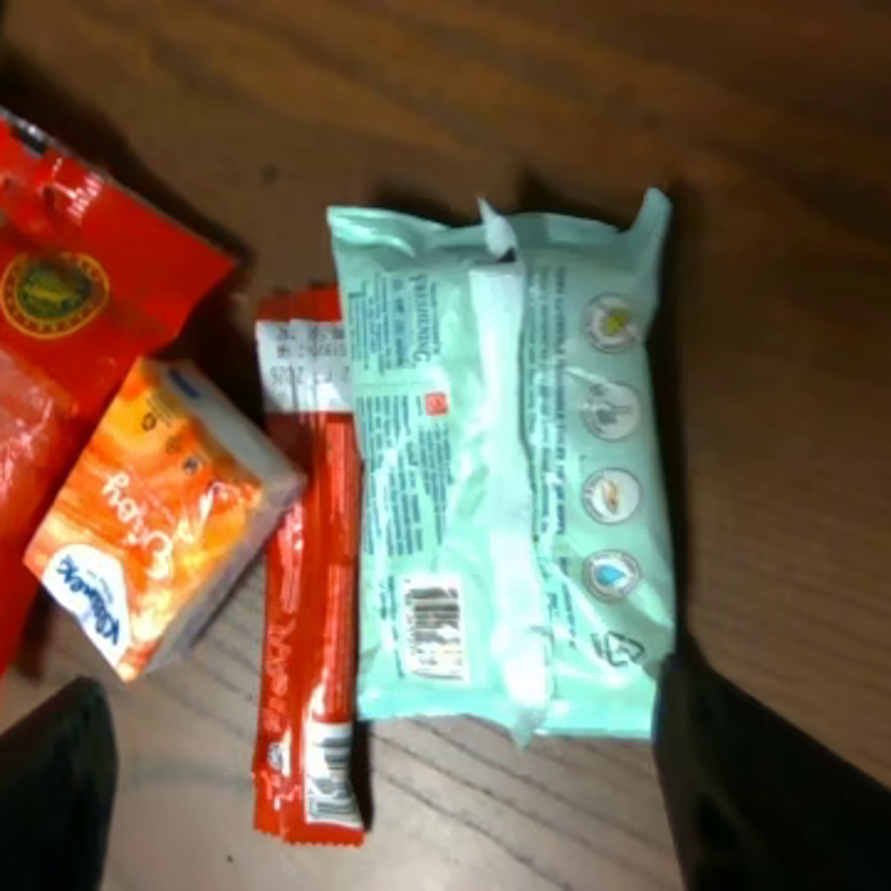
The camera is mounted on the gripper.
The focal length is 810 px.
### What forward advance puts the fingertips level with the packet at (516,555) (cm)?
Estimated 8.9 centimetres.

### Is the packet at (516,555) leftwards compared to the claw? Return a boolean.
false

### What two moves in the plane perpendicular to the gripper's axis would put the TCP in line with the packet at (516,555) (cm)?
Move 3.5 centimetres to the right and 3.1 centimetres down.

